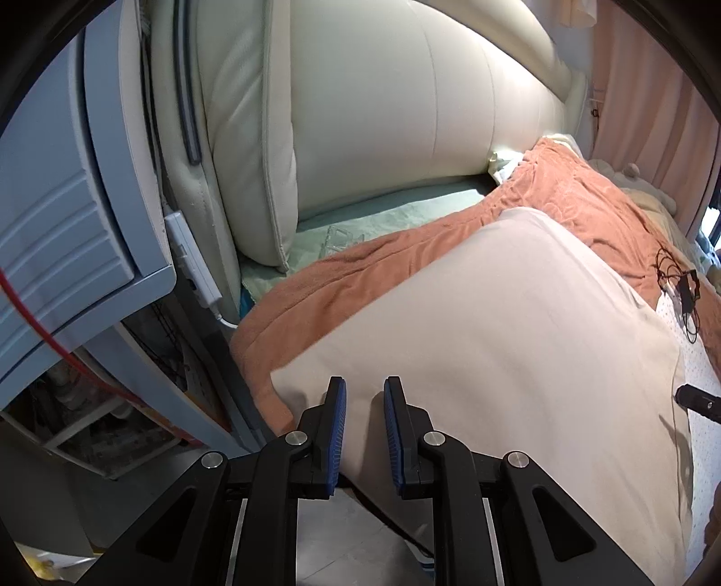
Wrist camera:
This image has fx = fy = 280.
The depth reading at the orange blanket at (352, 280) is 276 mm.
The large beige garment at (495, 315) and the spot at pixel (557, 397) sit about 55 mm from each other.
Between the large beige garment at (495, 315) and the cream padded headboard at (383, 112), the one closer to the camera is the large beige garment.
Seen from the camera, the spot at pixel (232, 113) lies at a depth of 175 mm.
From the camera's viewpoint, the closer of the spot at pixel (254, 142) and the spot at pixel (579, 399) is the spot at pixel (579, 399).
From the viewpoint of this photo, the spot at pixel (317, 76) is 208 mm away.
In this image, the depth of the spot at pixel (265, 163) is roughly 209 mm.
